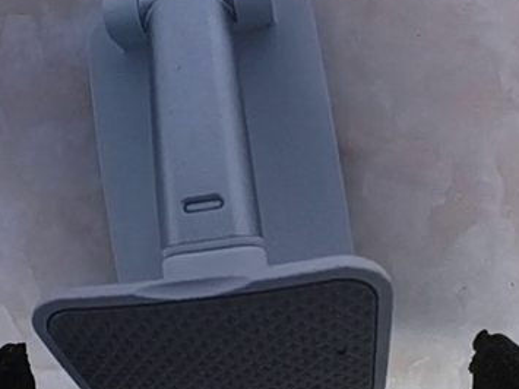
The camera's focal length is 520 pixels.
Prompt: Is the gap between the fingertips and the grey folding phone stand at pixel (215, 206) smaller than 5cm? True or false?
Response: true

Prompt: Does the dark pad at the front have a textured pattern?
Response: Yes, it does.

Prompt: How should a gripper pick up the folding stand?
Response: Grasp the central arm by its sides and lift gently.

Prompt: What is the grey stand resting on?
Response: It is resting on a pale, mottled surface.

